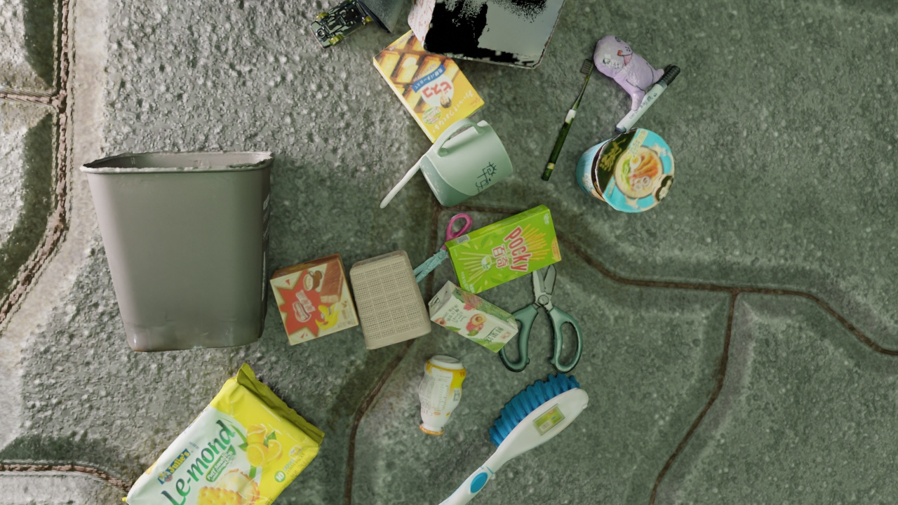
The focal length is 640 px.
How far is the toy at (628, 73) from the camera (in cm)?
92.3
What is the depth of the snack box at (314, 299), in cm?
86.9
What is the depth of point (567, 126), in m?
0.93
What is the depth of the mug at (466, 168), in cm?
86.8
